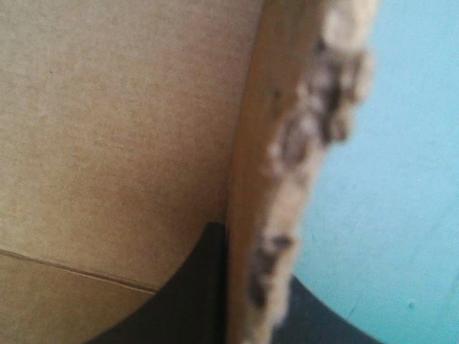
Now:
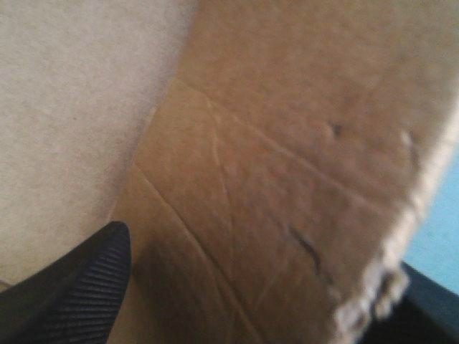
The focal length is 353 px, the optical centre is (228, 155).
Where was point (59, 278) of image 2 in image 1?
on the gripper
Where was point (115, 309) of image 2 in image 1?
on the gripper
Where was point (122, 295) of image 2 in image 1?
on the gripper
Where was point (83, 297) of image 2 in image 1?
on the gripper
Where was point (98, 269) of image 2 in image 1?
on the gripper
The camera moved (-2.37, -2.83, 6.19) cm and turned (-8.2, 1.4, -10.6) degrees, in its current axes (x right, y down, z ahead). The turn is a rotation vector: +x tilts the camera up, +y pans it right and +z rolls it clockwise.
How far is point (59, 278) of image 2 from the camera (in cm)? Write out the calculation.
Match in image 1: it moves with the camera, so can't triangulate
Depth ≈ 8.2 cm
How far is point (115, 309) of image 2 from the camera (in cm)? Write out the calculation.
Match in image 1: it moves with the camera, so can't triangulate
Depth ≈ 10.9 cm
